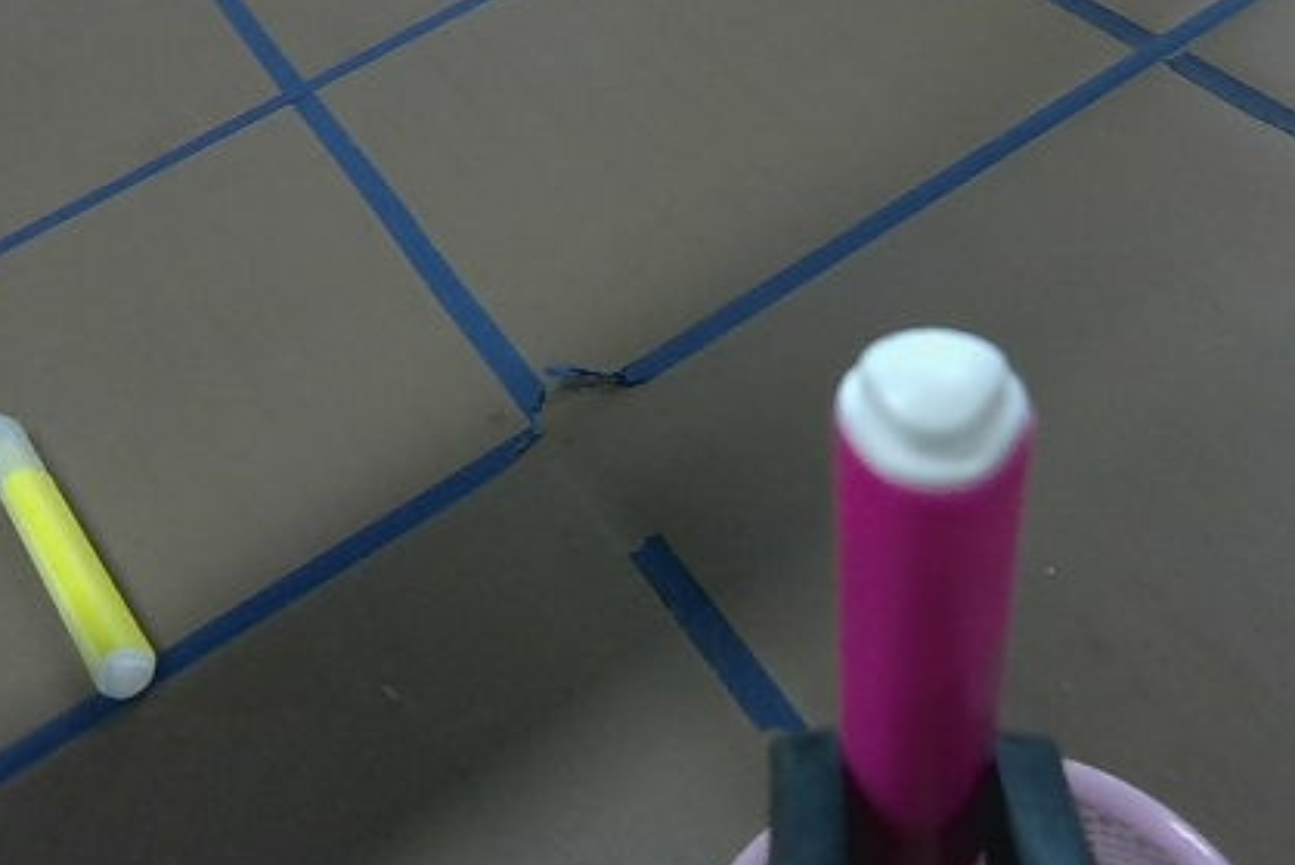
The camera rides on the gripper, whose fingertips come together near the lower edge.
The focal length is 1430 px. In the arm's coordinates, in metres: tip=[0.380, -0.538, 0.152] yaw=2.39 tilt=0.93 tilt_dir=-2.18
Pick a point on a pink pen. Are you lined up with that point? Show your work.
Pink pen: pixel (937, 420)
Going straight down, the gripper lands at: (917, 839)
Offset right in the image ≈ 0.012 m
Offset up in the image ≈ -0.005 m (as if seen from straight overhead; perspective puts the point's pixel above the landing spot)
Image right, in the arm's axes = (cos(yaw), sin(yaw)) = (cos(2.39), sin(2.39)) = (-0.731, 0.683)
Image up, in the arm's axes = (-sin(yaw), cos(yaw)) = (-0.683, -0.731)
Move = offset right * image right + offset up * image up = 0.012 * (-0.731, 0.683) + (-0.005) * (-0.683, -0.731) = (-0.005, 0.012) m
Goal = tip + move = (0.380, -0.538) + (-0.005, 0.012) = (0.375, -0.526) m
Length of the move = sqrt((-0.005)^2 + 0.012^2) = 0.013 m
Lined up (within 0.02 m)? 0.013 < 0.02, so yes
